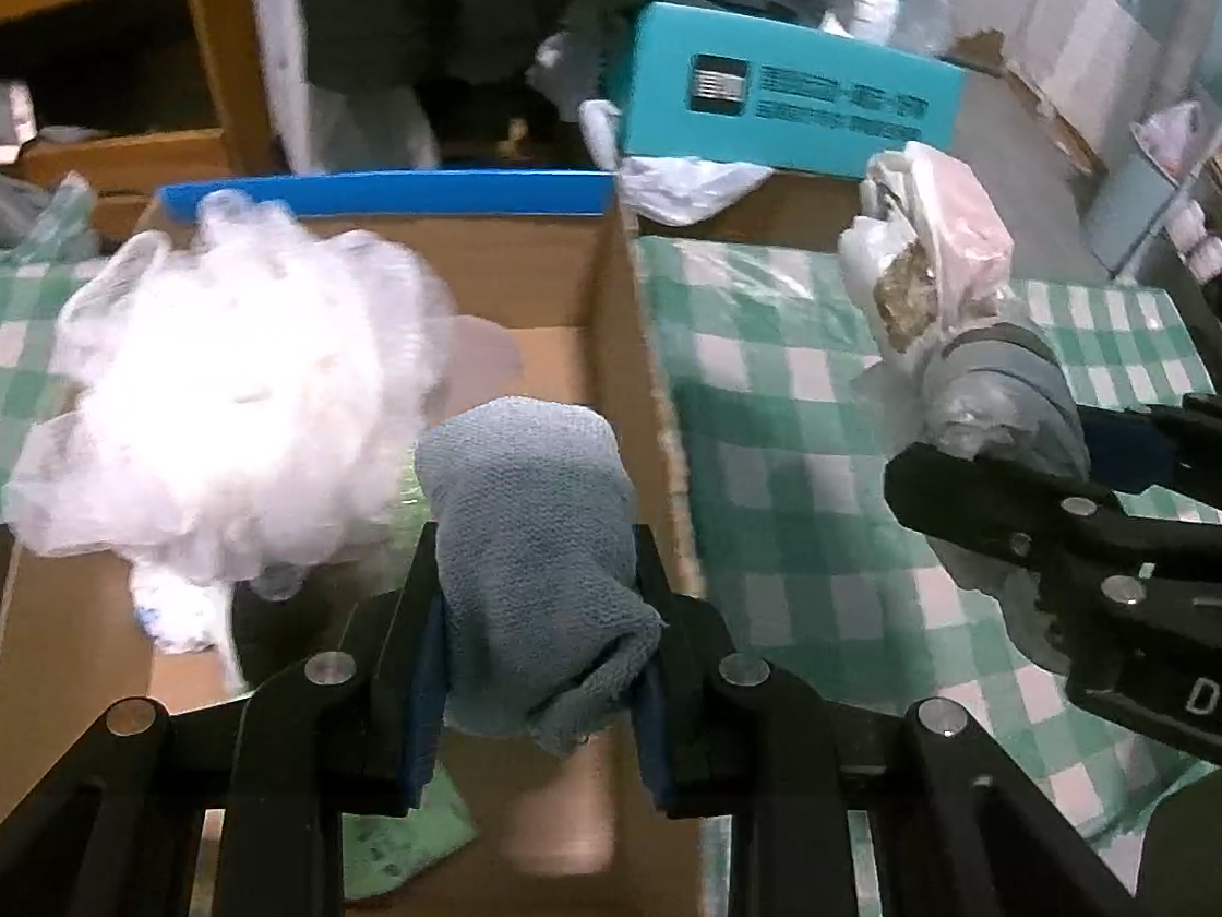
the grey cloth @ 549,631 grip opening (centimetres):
3
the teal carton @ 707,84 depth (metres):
0.50
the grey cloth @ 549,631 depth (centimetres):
8
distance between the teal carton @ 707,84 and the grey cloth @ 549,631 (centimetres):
52
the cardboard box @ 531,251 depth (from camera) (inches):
13
